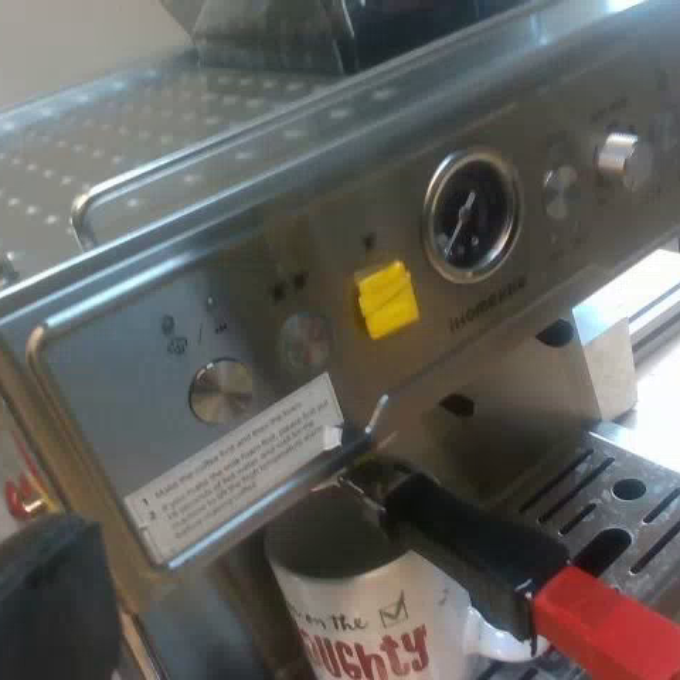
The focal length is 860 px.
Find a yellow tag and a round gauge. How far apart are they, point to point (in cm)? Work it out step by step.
Yellow tag: pixel (386, 298), depth ≈ 26.9 cm
Round gauge: pixel (472, 213), depth ≈ 28.9 cm
Offset in the image plane ≈ 4.1 cm
Depth offset = 28.9 - 26.9 = 2.0 cm
Total distance = sqrt(offset in the image plane^2 + depth offset^2) = sqrt(4.1^2 + 2.0^2) = 4.6 cm
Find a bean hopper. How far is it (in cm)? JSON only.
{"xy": [276, 36], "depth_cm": 34.0}
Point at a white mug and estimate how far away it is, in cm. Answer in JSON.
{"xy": [361, 632], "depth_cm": 35.2}
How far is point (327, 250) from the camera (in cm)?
25.2
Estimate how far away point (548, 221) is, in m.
0.316
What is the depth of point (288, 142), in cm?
25.2
